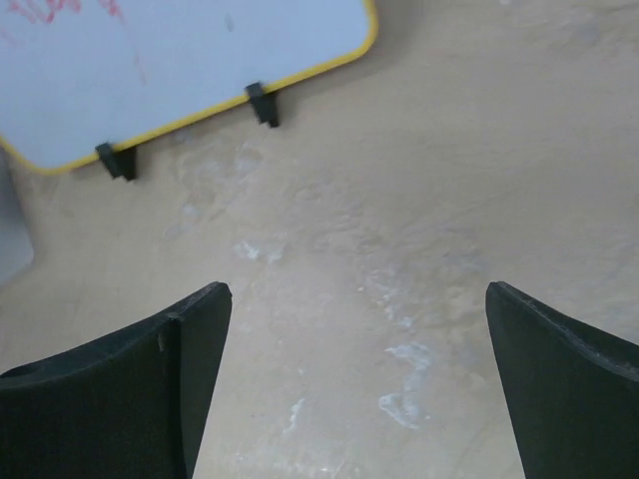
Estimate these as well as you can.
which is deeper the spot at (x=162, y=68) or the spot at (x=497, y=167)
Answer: The spot at (x=162, y=68).
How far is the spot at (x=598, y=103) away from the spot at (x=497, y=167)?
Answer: Approximately 81 mm.
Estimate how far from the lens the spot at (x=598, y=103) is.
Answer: Approximately 285 mm.
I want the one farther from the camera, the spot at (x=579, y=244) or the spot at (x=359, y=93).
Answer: The spot at (x=359, y=93).
